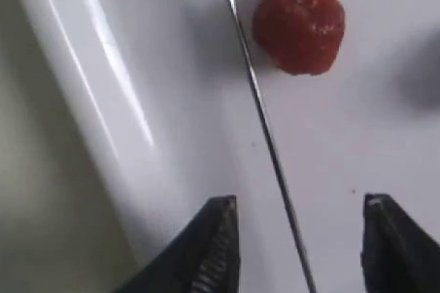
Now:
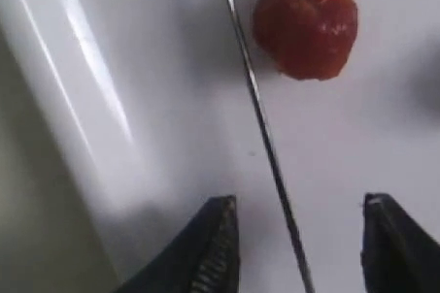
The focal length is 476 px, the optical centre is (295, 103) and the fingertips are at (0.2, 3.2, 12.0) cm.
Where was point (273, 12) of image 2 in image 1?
[270, 15]
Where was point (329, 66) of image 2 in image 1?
[320, 62]
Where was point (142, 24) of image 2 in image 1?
[155, 27]
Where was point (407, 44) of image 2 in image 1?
[391, 42]
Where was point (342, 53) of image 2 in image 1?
[331, 51]
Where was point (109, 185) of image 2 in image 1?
[130, 177]
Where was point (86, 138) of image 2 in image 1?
[110, 133]
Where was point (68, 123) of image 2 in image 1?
[94, 122]
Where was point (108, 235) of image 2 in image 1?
[129, 223]
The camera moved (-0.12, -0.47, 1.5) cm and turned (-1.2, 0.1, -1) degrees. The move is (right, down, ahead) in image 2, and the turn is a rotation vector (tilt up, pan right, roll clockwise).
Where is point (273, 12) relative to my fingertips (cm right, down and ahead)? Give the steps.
Same point in image 1: (270, 15)
Lens distortion: small
Corrected for the turn = (270, 15) rotated by (1.2, -0.1, 1) degrees = (271, 4)
Shift in y = 4 − 12 = -8 px, too small to triangulate
Depth by eye ≈ 10.8 cm
Right of the camera = (x − centre x) × depth ÷ focal length = (273 − 295) × 10.8 ÷ 476 = -0.5 cm
Down from the camera = (y − centre y) × depth ÷ focal length = (12 − 103) × 10.8 ÷ 476 = -2.1 cm
Offset = (right, down, depth) − fingertips = (-0.5, -2.1, 10.8) − (0.2, 3.2, 12.0) = (-0.7, -5.3, -1.2) cm
Is that point where the fingertips would close? no
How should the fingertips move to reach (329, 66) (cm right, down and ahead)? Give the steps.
Same point in image 1: (320, 62)
Lens distortion: small
Corrected for the turn = (320, 62) rotated by (1.2, -0.1, 1) degrees = (320, 52)
Shift in y = 52 − 66 = -14 px
Pixels from centre = 52 − 103 = -51 px
Depth = (focal length × move down − pixels from centre × move ahead) ÷ shift = (476 × (-0.47) − (-51) × 1.5) ÷ (-14) = (-223.72 − (-76.5)) ÷ (-14) = -147.22 ÷ (-14) = 10.5 cm
Right of the camera = (x − centre x) × depth ÷ focal length = (329 − 295) × 10.5 ÷ 476 = 0.8 cm
Down from the camera = (y − centre y) × depth ÷ focal length = (66 − 103) × 10.5 ÷ 476 = -0.8 cm
Offset = (right, down, depth) − fingertips = (0.8, -0.8, 10.5) − (0.2, 3.2, 12.0) = (0.6, -4.0, -1.5) cm
Is that point where the fingertips would close? no
